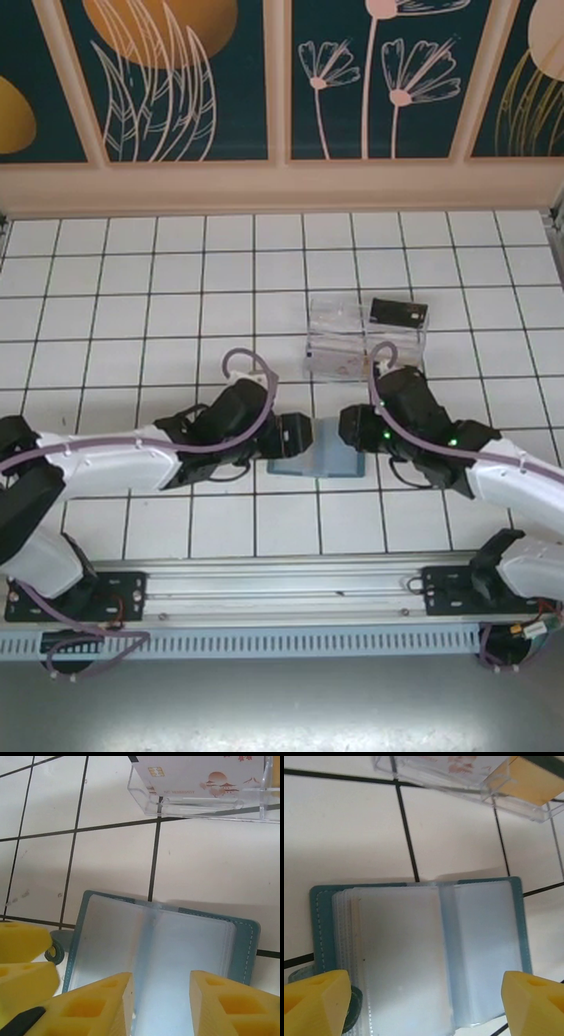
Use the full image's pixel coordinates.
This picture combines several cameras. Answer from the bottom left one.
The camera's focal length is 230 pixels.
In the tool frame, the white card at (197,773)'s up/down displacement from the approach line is 3 inches up.
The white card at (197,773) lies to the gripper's right.
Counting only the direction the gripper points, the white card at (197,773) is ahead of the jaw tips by 4 inches.
